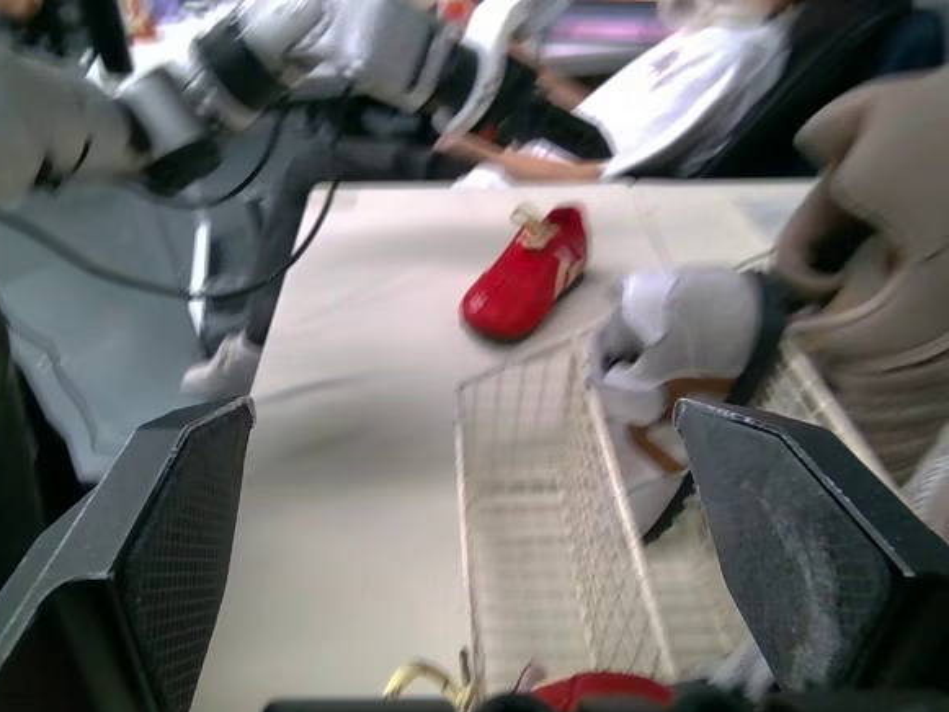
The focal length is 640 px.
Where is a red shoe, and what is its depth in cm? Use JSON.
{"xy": [541, 268], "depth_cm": 54.5}
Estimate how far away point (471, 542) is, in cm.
40.2
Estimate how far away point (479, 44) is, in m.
0.384
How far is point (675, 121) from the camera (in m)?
0.862
